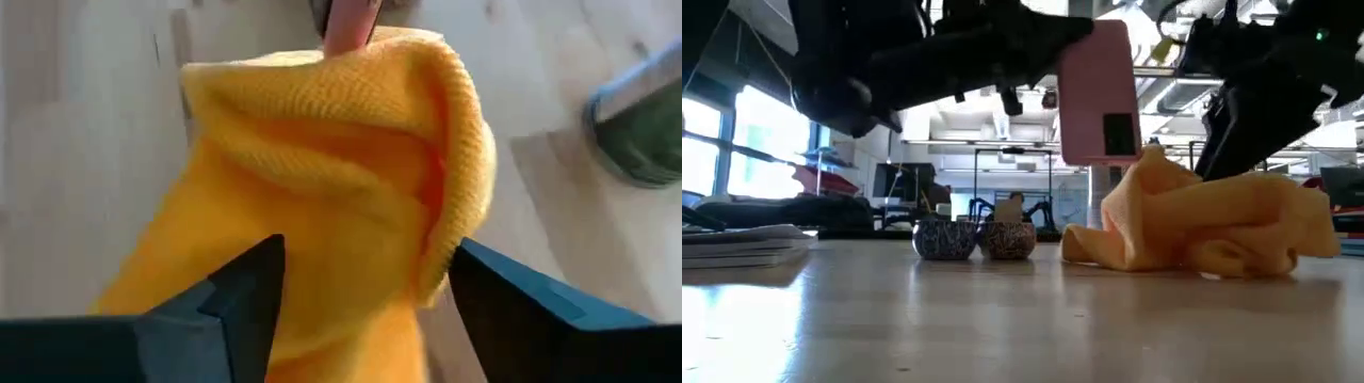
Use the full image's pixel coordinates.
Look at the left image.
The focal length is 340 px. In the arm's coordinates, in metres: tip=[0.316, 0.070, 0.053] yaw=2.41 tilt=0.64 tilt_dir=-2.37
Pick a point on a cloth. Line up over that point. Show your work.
Cloth: at (331, 202)
Where the gripper would land: (374, 250)
Error right in the image ≈ -0.014 m
Error up in the image ≈ 0.014 m
Image right, in the arm's axes = (cos(yaw), sin(yaw)) = (cos(2.41), sin(2.41)) = (-0.744, 0.668)
Image up, in the arm's axes = (-sin(yaw), cos(yaw)) = (-0.668, -0.744)
Move = error right · image right + error up · image up = -0.014 · (-0.744, 0.668) + 0.014 · (-0.668, -0.744) = (0.001, -0.020) m
Goal = tip + move = (0.316, 0.070) + (0.001, -0.020) = (0.317, 0.050) m
Length of the move = √(0.001² + (-0.020)²) = 0.02002 m
Lined up before the move (within 0.02 m)? 0.02002 ≥ 0.02, so no
